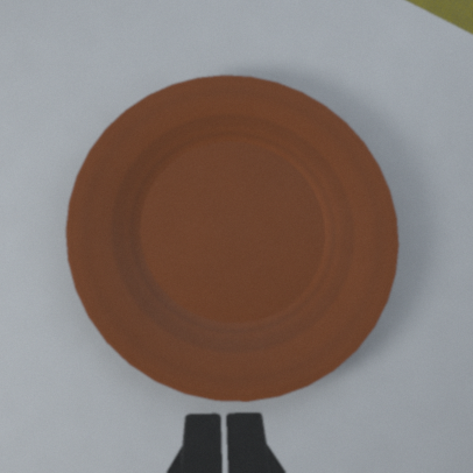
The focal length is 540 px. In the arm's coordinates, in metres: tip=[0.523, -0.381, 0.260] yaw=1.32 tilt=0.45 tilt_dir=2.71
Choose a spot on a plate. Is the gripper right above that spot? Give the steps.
Plate: pixel (232, 238)
Spot straight below the gripper: (190, 382)
Gap right in the picture ≈ 0.031 m
Gap up in the picture ≈ 0.093 m
Picture right, in the arm's axes = (cos(yaw), sin(yaw)) = (cos(1.32), sin(1.32)) = (0.248, 0.969)
Picture up, in the arm's axes = (-sin(yaw), cos(yaw)) = (-0.969, 0.248)
Move = gap right × picture right + gap up × picture up = 0.031 × (0.248, 0.969) + 0.093 × (-0.969, 0.248) = (-0.082, 0.053) m
Target = tip + move = (0.523, -0.381) + (-0.082, 0.053) = (0.441, -0.328) m
Distance to move = √((-0.082)² + 0.053²) = 0.098 m
Lined up (within 0.02 m)? 0.098 ≥ 0.02, so no
